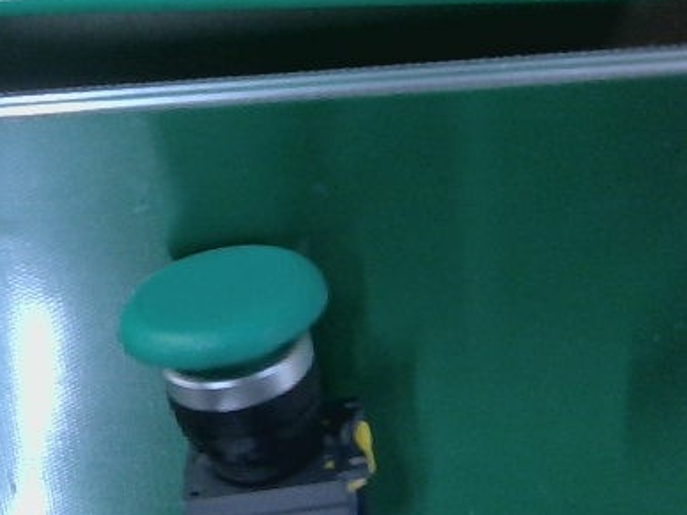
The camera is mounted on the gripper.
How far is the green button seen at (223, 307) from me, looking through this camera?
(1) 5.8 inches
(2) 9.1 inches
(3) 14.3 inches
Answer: 1
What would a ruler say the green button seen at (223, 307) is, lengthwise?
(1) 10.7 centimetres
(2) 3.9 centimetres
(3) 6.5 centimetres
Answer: 2
